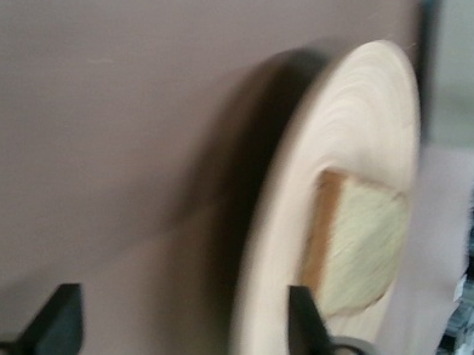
Operator: Check whether the bread sits less than 5 in away from the jaw tips.
Robot: No
Operator: Quick one: gripper-relative move to the plate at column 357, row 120, all three components?
Robot: Right by 4.7 in, then up by 2.5 in, then forward by 7.8 in
